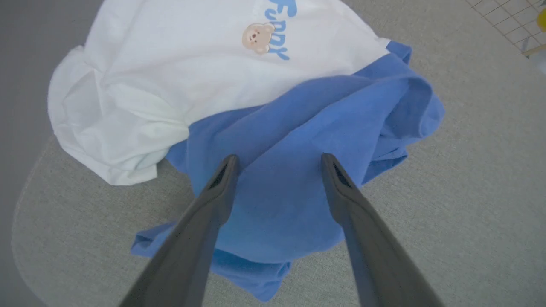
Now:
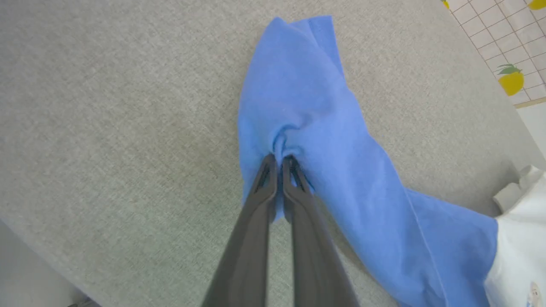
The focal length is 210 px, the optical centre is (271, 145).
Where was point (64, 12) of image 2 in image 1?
[94, 188]
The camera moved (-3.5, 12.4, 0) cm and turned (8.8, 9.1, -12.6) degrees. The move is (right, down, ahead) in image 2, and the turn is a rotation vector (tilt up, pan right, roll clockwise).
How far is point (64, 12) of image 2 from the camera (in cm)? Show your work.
In image 1: (94, 188)
Lens distortion: too large to triangulate
Depth ≈ 14.6 cm
